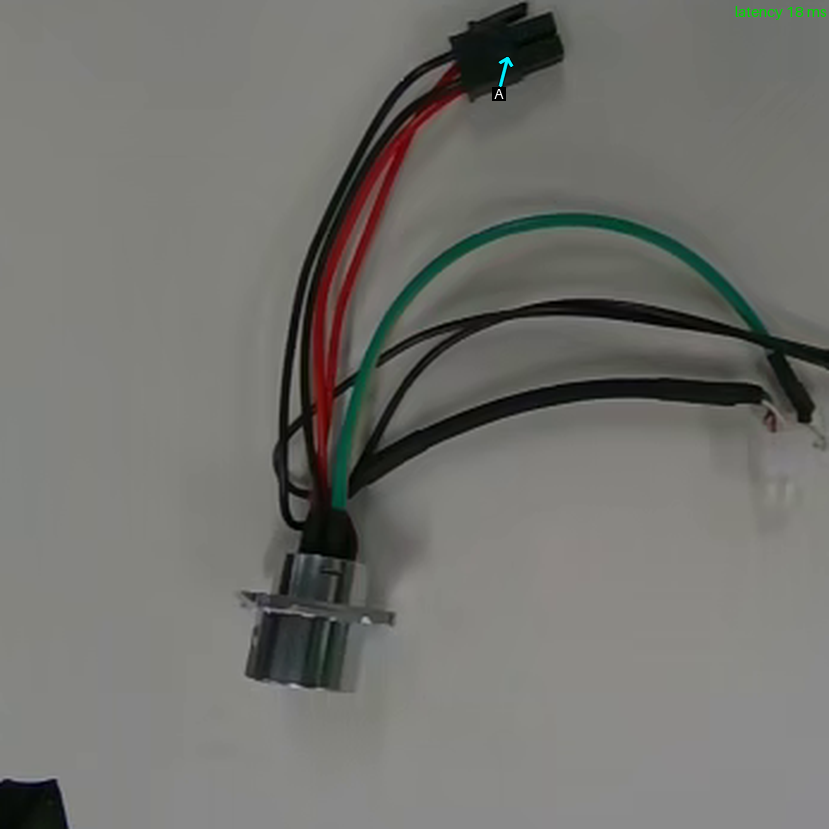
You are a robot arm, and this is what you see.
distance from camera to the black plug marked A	21.4 centimetres
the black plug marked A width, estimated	1.7 centimetres
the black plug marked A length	2.5 centimetres
